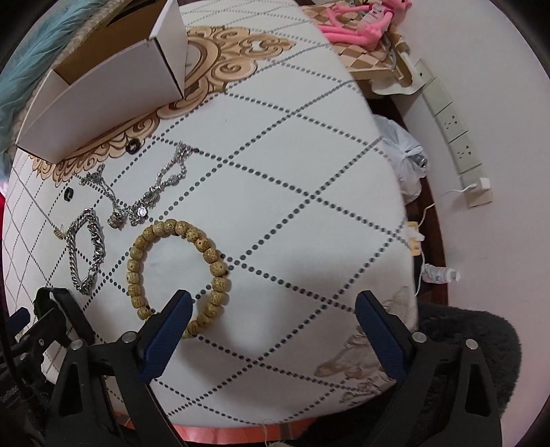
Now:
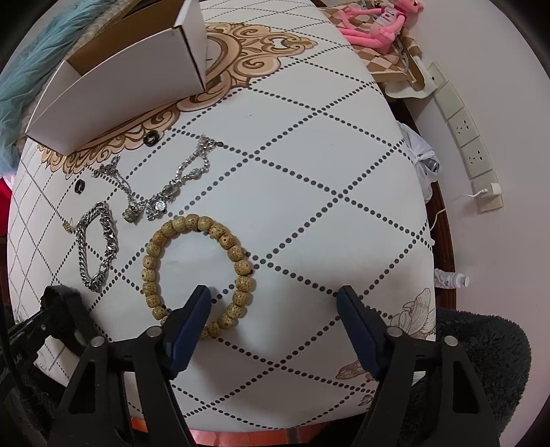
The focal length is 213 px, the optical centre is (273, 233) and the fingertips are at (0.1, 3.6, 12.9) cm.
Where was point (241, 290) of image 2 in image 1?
[217, 290]
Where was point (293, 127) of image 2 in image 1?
[266, 131]
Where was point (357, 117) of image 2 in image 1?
[332, 117]
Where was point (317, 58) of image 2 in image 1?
[294, 59]
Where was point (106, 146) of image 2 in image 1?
[92, 155]
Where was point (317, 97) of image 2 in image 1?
[292, 99]
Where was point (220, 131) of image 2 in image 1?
[197, 137]
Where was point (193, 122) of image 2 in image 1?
[172, 130]
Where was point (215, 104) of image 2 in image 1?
[192, 110]
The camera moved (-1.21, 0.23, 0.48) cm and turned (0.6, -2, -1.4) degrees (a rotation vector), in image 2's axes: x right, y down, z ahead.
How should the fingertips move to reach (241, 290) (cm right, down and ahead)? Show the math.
Match in image 1: (217, 290)
Lens distortion: too large to triangulate
Depth by eye ~ 11.5 cm
Right of the camera = (x - centre x) * depth / focal length = (241 - 273) * 11.5 / 213 = -1.7 cm
Down from the camera = (y - centre y) * depth / focal length = (290 - 233) * 11.5 / 213 = 3.1 cm
From the fingertips = (right, down, depth) - fingertips = (-1.7, 3.1, 11.5) - (0.1, 3.6, 12.9) = (-1.8, -0.5, -1.4) cm
If I closed now, would that point be between the fingertips? yes
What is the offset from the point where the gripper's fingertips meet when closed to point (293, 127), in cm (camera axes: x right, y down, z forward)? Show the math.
Match in image 1: (266, 131)
Lens distortion: too large to triangulate
Depth by eye ~ 13.5 cm
Right of the camera ~ 1.4 cm
Down from the camera ~ -7.4 cm
From the fingertips = (right, down, depth) - fingertips = (1.4, -7.4, 13.5) - (0.1, 3.6, 12.9) = (1.3, -11.0, 0.6) cm
If I closed now, would that point be between the fingertips? no
